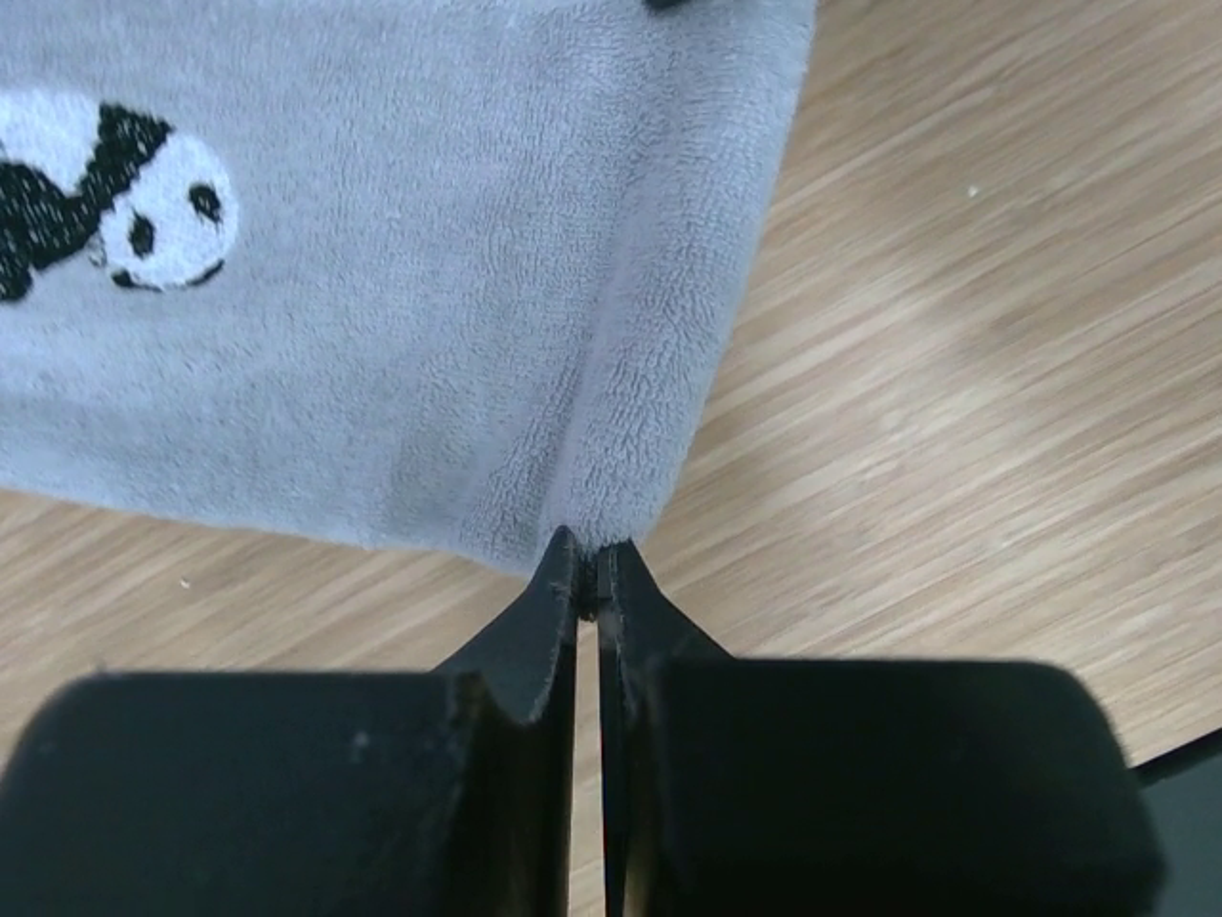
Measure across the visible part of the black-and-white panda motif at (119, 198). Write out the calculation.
Actual size ≈ 4.0 cm
Edge pixels: (119, 106), (119, 285)
Size in pixels = 285 - 106 = 179 px
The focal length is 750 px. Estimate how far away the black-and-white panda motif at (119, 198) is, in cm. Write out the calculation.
Distance from the camera = focal length * actual size / size in pixels = 750 * 4.0 / 179 = 16.8 cm
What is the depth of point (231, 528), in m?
0.188
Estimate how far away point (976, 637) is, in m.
0.187
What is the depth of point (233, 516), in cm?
18.2
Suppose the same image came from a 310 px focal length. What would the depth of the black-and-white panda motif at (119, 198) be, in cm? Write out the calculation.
Distance from the camera = focal length * actual size / size in pixels = 310 * 4.0 / 179 = 6.9 cm
